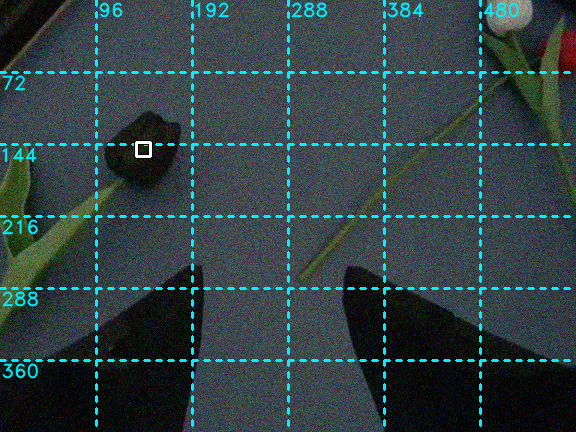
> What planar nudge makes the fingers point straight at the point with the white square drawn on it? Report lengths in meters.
left by 0.068 metres, then up by 0.017 metres
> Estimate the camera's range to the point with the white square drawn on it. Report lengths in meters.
~0.221 metres
